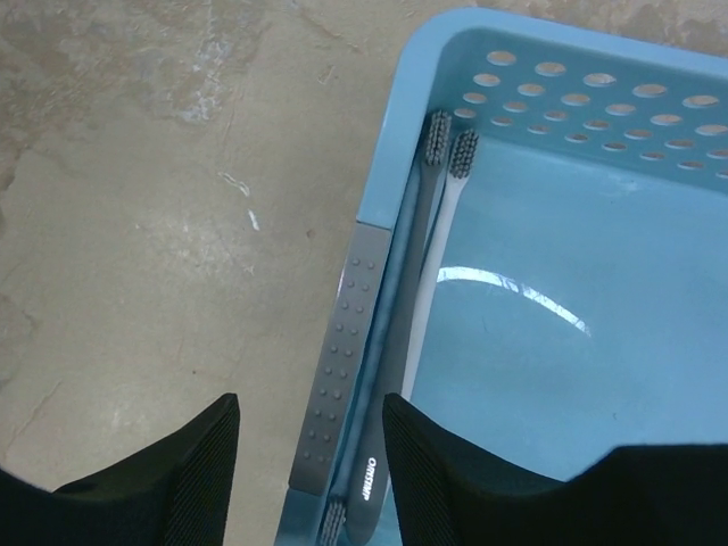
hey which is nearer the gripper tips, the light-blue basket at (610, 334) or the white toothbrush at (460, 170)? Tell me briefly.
The white toothbrush is the closer one.
